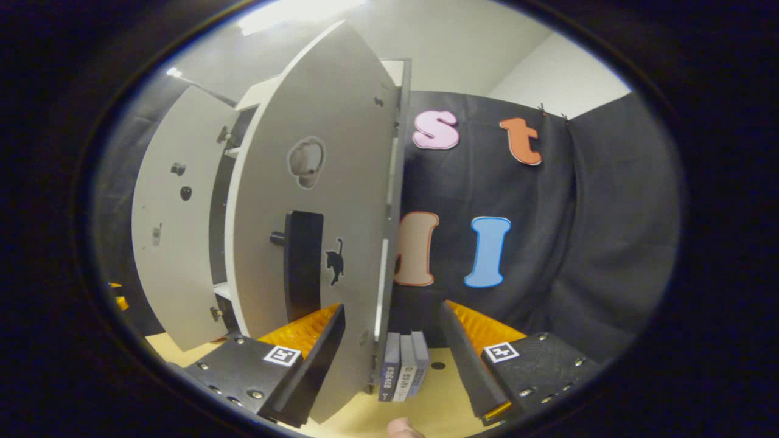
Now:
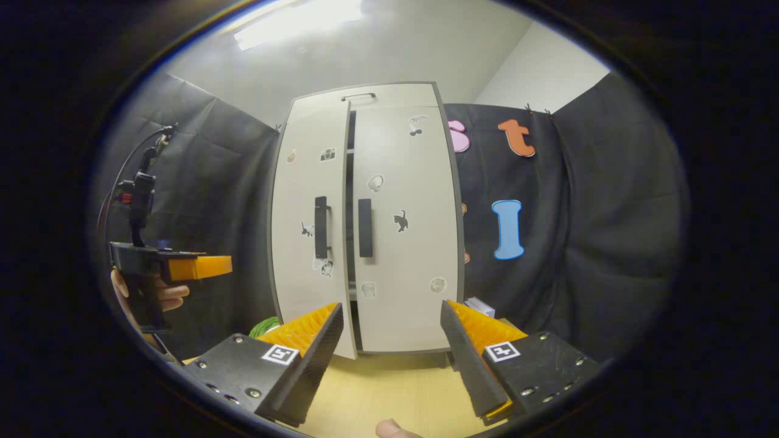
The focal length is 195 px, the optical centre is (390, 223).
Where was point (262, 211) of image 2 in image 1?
hidden
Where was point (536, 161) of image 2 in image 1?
[540, 172]
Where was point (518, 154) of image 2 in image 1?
[520, 160]
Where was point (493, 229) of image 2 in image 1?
[469, 249]
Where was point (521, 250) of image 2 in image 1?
[499, 279]
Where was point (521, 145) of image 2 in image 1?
[525, 150]
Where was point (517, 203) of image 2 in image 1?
[506, 222]
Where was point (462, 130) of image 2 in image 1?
[453, 123]
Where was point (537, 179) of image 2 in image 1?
[537, 196]
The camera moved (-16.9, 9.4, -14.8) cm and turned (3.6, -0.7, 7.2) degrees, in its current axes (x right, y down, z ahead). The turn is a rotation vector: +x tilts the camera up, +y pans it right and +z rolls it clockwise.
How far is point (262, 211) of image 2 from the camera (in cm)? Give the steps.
In image 1: hidden, so can't triangulate
Estimated depth ~ 94.7 cm
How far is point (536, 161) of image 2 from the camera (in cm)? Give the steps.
In image 1: (540, 172)
Lens distortion: too large to triangulate
Estimated depth ~ 83.0 cm
